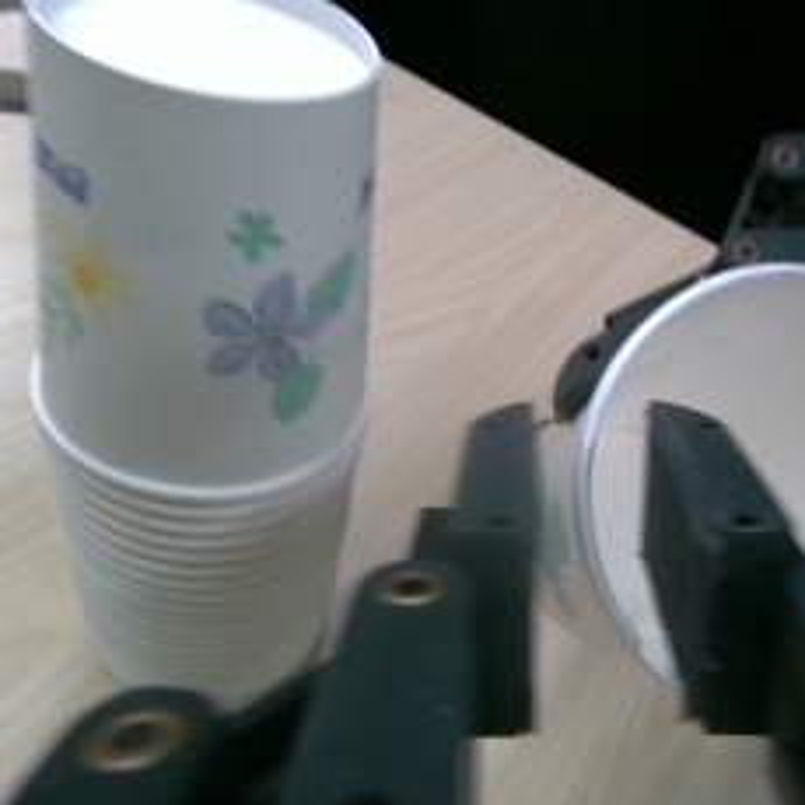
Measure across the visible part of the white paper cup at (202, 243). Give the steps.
Physical size ≈ 5.5 cm
Opposite edges: (40, 243), (369, 243)
Size in pixels = 369 − 40 = 329 px
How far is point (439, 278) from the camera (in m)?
0.402
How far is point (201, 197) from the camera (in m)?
0.116
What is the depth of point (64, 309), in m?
0.134
